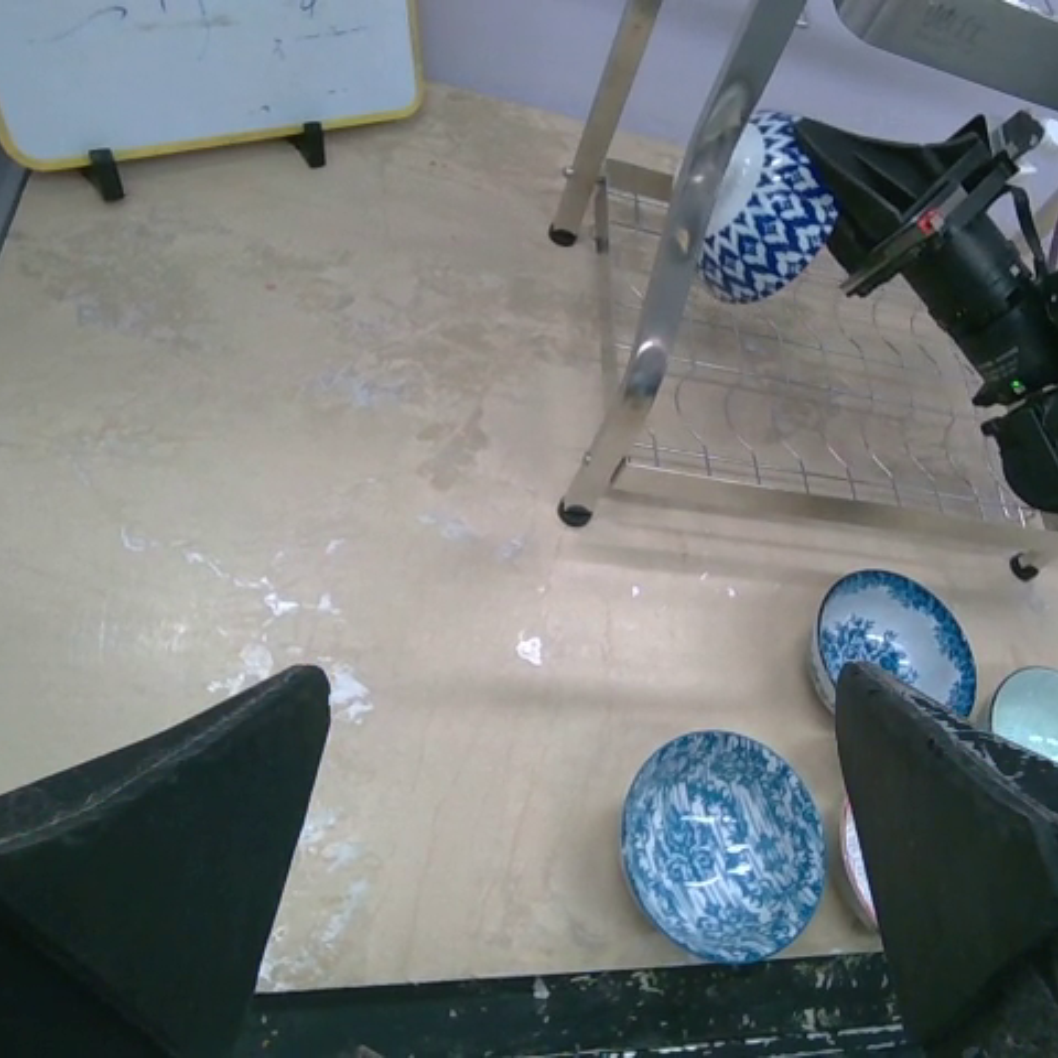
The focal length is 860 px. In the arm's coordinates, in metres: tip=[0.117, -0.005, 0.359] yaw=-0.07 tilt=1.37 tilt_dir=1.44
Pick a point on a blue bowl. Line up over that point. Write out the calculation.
Blue bowl: at (776, 214)
Spot straight below the gripper: (388, 916)
Gap right in the image ≈ 0.144 m
Gap up in the image ≈ 0.339 m
Image right, in the arm's axes = (cos(yaw), sin(yaw)) = (cos(-0.07), sin(-0.07)) = (0.998, -0.070)
Image up, in the arm's axes = (-sin(yaw), cos(yaw)) = (0.070, 0.998)
Move = gap right × image right + gap up × image up = 0.144 × (0.998, -0.070) + 0.339 × (0.070, 0.998) = (0.167, 0.328) m
New position = tip + move = (0.117, -0.005) + (0.167, 0.328) = (0.284, 0.323) m
Distance to move = √(0.167² + 0.328²) = 0.368 m
Lined up to begin with (within 0.02 m)? 0.368 ≥ 0.02, so no
